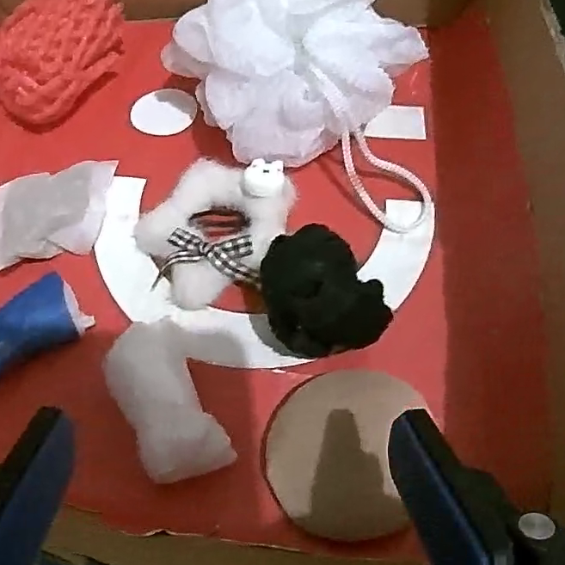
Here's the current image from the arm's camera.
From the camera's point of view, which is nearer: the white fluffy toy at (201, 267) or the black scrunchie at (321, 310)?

The black scrunchie

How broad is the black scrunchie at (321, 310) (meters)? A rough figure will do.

About 0.03 meters

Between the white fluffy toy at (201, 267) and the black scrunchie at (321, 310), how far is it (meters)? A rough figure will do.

About 0.05 meters

